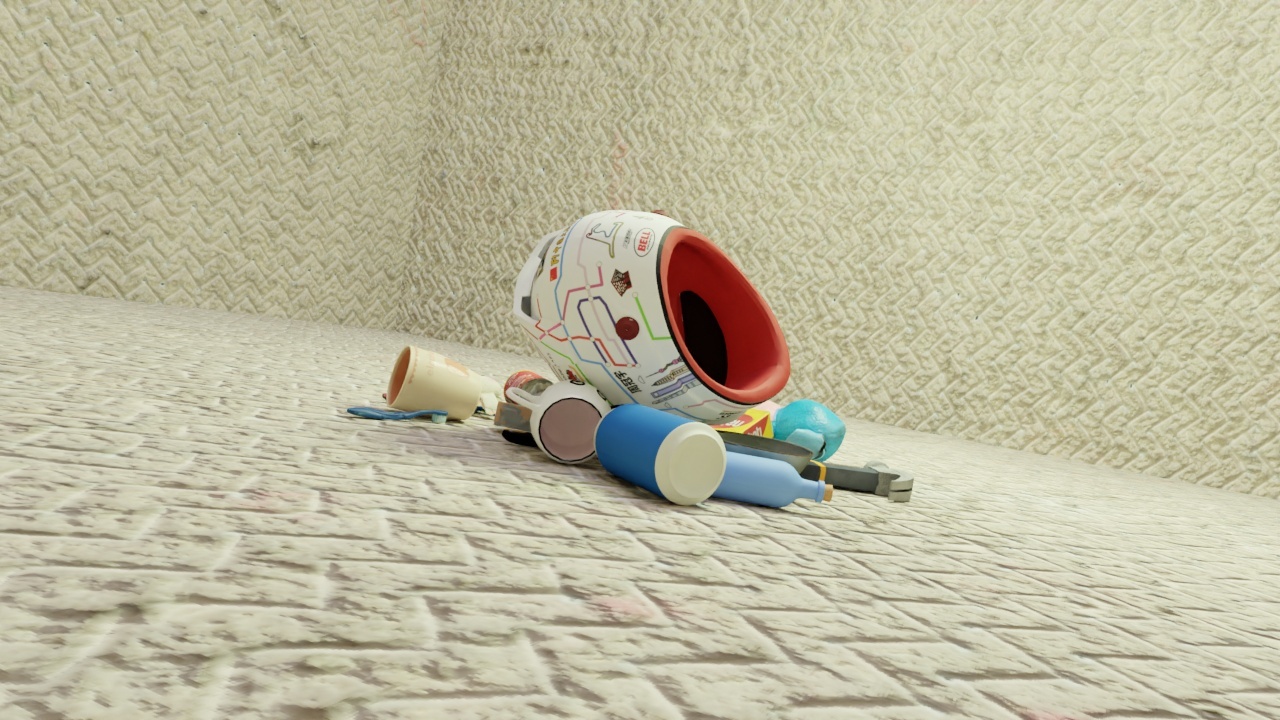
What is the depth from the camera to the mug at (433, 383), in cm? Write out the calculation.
Opposite edges: (391, 374), (480, 396)
Physical span across the view ≈ 12.0 cm
Apparent span = √((480 − 391)² + (396 − 374)²) = 92 px
Focal length ≈ 920 px
Depth = focal length × physical span / apparent span = 920 × 12.0 / 92 = 120.0 cm
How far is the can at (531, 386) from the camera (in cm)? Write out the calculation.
Opposite edges: (505, 401), (549, 380)
Physical span across the view ≈ 7.4 cm
Apparent span = √((549 − 505)² + (401 − 380)²) = 49 px
Depth = focal length × physical span / apparent span = 920 × 7.4 / 49 = 138.9 cm
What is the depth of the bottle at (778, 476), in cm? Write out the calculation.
Opposite edges: (723, 476), (828, 495)
Physical span across the view ≈ 10.9 cm
Apparent span = √((828 − 723)² + (495 − 476)²) = 107 px
Depth = focal length × physical span / apparent span = 920 × 10.9 / 107 = 93.7 cm
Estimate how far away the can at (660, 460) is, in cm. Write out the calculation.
Opposite edges: (595, 434), (724, 473)
Physical span across the view ≈ 13.4 cm
Apparent span = √((724 − 595)² + (473 − 434)²) = 135 px
Depth = focal length × physical span / apparent span = 920 × 13.4 / 135 = 91.3 cm
